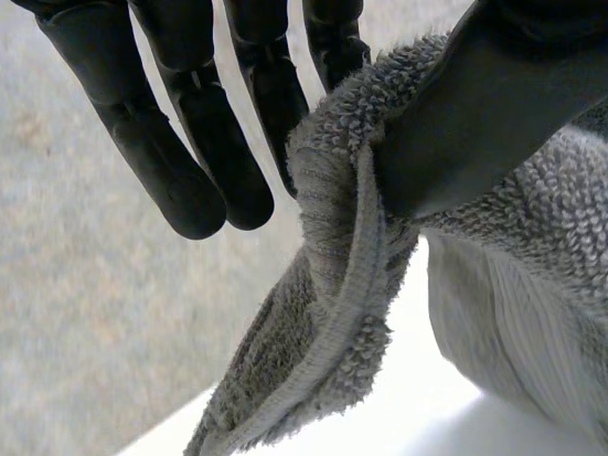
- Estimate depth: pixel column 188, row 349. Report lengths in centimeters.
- About 60.4 centimeters
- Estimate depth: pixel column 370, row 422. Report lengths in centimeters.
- About 40.2 centimeters
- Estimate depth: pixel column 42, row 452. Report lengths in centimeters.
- About 54.9 centimeters
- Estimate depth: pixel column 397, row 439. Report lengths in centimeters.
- About 37.2 centimeters
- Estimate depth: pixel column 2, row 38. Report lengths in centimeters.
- About 50.5 centimeters
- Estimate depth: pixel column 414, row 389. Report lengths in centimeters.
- About 41.2 centimeters
